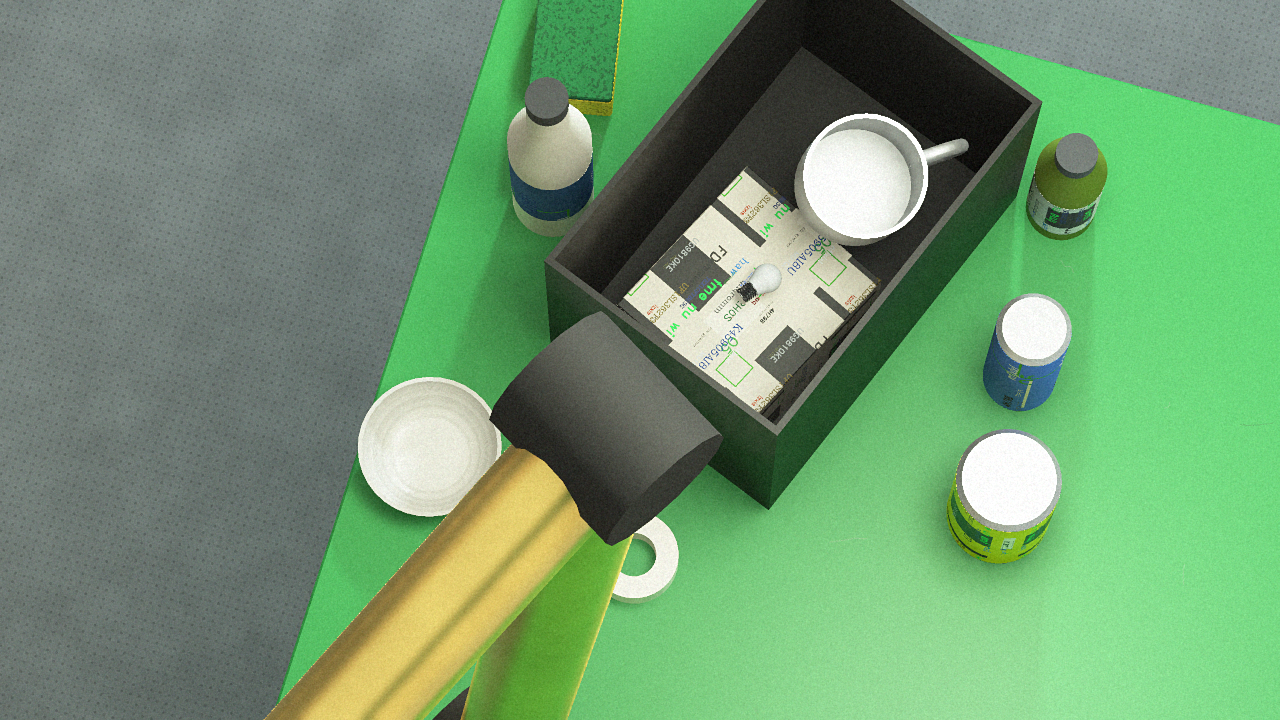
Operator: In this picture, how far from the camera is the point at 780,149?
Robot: 324 cm
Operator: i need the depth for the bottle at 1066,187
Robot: 313 cm
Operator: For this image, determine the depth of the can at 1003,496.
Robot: 307 cm
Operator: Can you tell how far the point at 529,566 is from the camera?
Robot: 234 cm
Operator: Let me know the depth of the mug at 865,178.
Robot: 314 cm
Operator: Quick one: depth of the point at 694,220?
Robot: 323 cm
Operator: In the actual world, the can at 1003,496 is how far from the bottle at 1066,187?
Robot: 23 cm
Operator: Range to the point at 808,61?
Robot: 326 cm
